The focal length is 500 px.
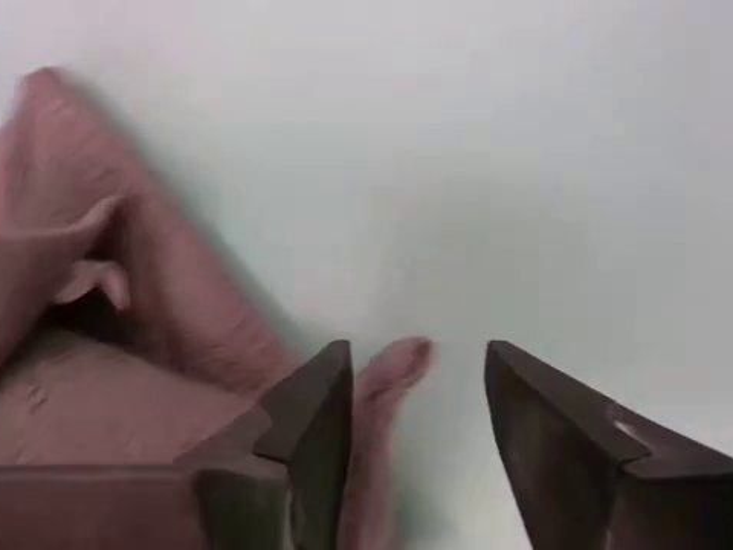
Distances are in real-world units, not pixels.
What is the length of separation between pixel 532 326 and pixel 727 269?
50 mm

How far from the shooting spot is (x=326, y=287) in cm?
16.4

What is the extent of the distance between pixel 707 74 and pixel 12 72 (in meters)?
0.257

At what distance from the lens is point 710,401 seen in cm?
12.4

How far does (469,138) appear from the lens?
0.148 meters

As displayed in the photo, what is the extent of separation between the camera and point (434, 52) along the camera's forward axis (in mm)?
152

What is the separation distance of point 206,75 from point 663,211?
0.156 m

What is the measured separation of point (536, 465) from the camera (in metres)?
0.078

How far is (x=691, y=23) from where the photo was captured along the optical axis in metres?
0.127

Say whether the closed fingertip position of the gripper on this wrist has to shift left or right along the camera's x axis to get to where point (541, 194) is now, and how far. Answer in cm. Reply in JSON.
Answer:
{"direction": "right", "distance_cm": 3.9}

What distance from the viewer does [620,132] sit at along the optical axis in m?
0.133

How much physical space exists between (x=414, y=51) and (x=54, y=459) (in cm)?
15.3

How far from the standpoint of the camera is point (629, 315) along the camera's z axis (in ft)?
0.432

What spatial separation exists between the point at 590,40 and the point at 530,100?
0.022 metres

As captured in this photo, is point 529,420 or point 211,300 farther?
point 211,300

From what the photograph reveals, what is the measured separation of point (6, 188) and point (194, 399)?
10.6 cm

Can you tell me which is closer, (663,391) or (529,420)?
(529,420)

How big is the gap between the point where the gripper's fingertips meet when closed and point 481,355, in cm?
4.4

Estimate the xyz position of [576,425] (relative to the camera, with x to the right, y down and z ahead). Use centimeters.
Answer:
(2.9, 2.1, 6.7)

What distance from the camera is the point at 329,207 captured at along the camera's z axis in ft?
0.537

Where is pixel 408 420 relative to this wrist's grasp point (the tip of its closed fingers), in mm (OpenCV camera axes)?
(2, 26, 46)

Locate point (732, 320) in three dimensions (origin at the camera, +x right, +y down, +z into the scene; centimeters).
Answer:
(9.3, 1.1, 12.3)

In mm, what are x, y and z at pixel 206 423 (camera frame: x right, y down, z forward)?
(-43, 40, 133)

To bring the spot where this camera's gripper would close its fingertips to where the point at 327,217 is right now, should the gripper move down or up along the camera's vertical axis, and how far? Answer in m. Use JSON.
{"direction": "up", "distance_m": 0.039}

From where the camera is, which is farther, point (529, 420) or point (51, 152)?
point (51, 152)
